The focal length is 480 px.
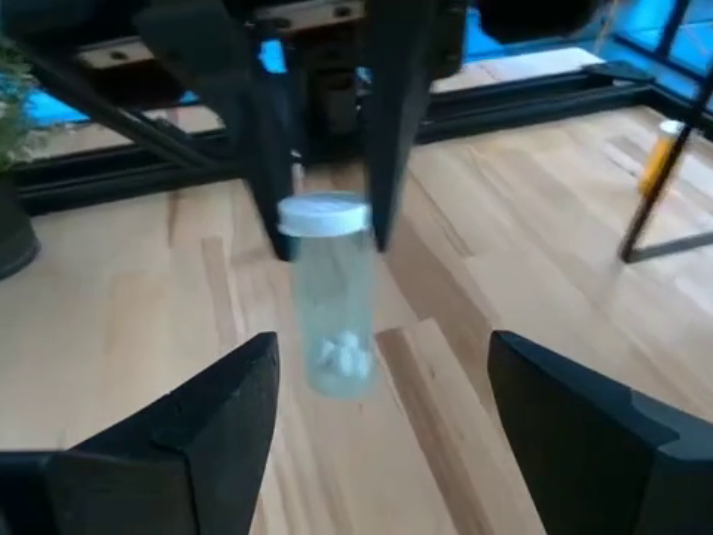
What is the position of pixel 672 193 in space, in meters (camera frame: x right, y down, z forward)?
(0.286, -0.067, 0.437)

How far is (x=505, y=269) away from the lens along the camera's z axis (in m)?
0.369

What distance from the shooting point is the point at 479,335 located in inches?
12.74

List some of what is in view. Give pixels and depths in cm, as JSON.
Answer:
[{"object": "pale teal medicine bottle", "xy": [337, 320], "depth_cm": 14.5}]

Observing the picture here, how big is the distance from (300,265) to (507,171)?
380mm

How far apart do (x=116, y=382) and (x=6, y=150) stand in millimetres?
164

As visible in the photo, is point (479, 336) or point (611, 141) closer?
point (479, 336)

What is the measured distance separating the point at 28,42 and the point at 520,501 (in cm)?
27.9

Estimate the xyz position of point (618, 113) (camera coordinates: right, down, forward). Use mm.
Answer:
(301, -177, 554)

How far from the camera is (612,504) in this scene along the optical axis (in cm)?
6.6

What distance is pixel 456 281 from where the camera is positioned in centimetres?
36.1

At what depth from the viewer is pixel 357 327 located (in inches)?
5.85

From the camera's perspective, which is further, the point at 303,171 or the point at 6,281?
the point at 303,171

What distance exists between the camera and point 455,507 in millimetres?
242

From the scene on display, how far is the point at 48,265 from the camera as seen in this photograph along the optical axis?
0.385m

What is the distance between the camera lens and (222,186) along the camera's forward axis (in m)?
0.464

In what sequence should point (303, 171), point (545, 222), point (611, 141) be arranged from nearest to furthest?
point (545, 222), point (303, 171), point (611, 141)

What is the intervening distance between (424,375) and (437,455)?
0.052 meters
